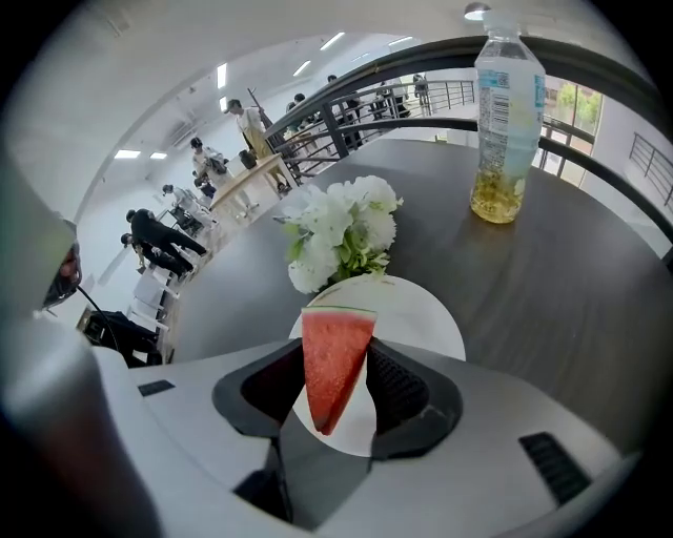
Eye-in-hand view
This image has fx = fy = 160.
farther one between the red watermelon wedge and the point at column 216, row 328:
point at column 216, row 328
